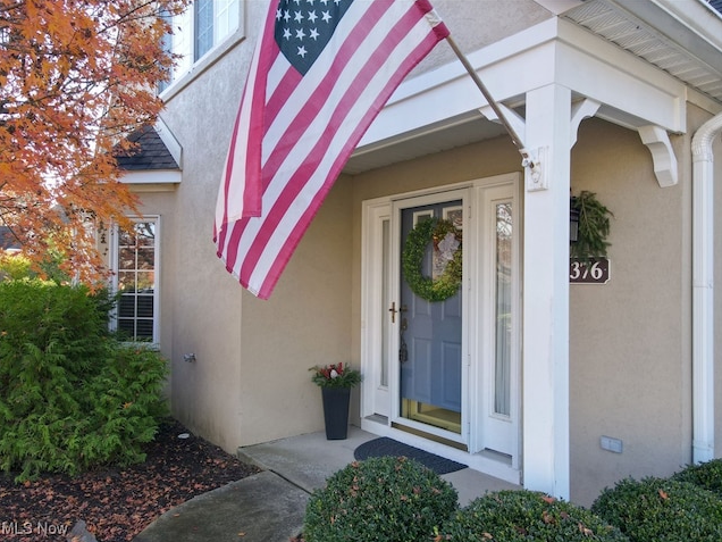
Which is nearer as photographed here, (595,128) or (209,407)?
(595,128)

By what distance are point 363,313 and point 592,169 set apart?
2789mm

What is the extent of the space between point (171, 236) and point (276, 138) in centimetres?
461

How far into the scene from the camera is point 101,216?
4825mm

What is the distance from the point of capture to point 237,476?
181 inches

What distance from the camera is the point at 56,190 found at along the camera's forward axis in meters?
4.45

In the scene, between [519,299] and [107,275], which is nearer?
[519,299]

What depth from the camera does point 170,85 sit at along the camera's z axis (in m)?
7.06

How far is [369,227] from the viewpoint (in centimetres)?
573

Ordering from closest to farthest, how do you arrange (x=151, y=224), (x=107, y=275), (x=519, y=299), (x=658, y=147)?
(x=658, y=147), (x=519, y=299), (x=107, y=275), (x=151, y=224)

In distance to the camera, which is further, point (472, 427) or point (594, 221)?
point (472, 427)

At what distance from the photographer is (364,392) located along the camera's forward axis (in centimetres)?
567

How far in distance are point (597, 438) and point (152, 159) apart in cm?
593

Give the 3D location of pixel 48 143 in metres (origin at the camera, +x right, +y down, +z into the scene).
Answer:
(-2.56, -1.04, 4.26)

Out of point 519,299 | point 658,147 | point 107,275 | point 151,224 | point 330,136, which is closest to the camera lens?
point 330,136

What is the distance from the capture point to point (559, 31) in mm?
2671

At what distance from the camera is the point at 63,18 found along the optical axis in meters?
3.75

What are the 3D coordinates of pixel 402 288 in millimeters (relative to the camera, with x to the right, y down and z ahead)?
(429, 176, 5371)

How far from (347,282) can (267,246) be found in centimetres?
322

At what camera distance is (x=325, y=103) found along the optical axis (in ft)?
8.04

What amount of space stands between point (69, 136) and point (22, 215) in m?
0.85

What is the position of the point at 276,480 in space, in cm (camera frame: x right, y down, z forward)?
(-71, 175, 435)

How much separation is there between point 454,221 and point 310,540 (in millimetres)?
3088
